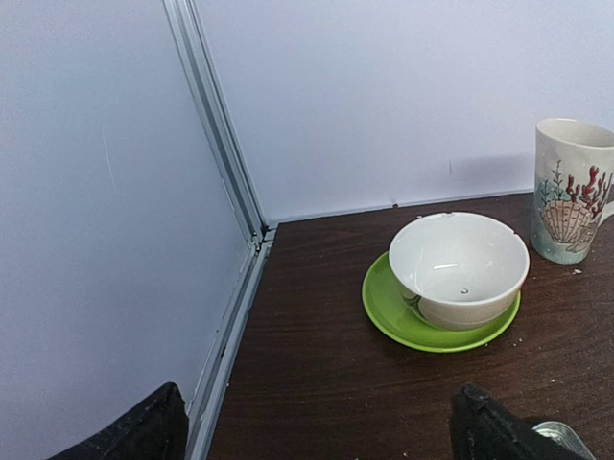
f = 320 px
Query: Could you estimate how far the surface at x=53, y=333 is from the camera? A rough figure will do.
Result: 0.16 metres
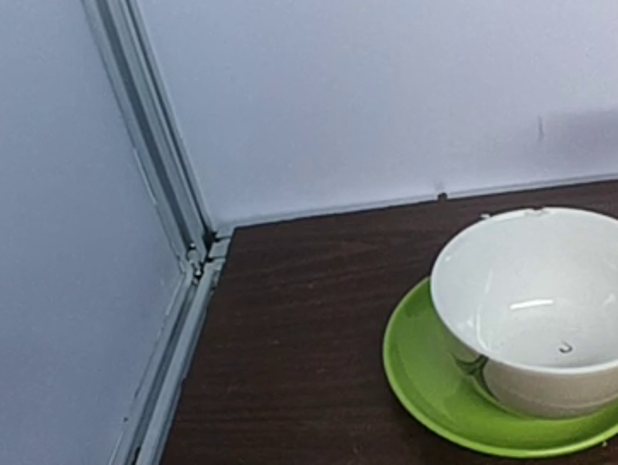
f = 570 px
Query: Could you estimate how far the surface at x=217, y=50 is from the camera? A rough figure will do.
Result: 0.44 metres
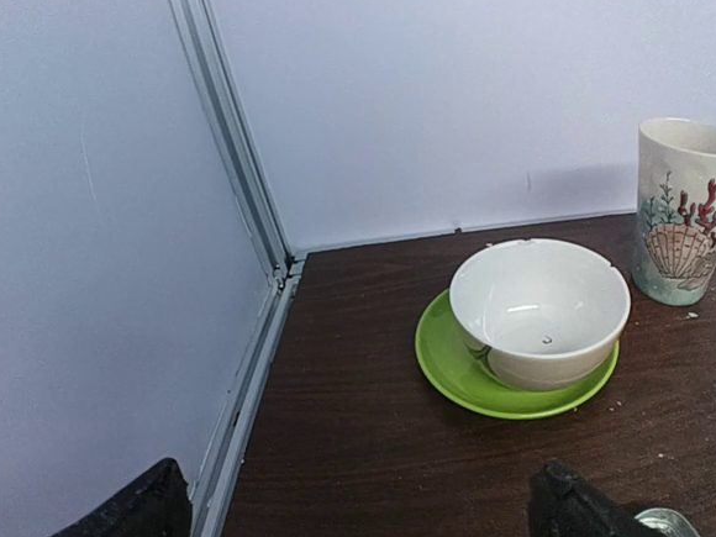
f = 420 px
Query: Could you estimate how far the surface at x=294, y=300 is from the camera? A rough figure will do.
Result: 0.41 metres
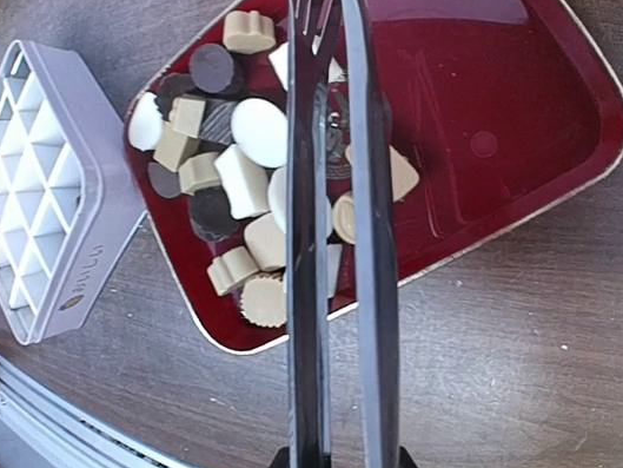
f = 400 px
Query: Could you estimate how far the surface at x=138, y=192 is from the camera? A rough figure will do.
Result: 0.23 metres
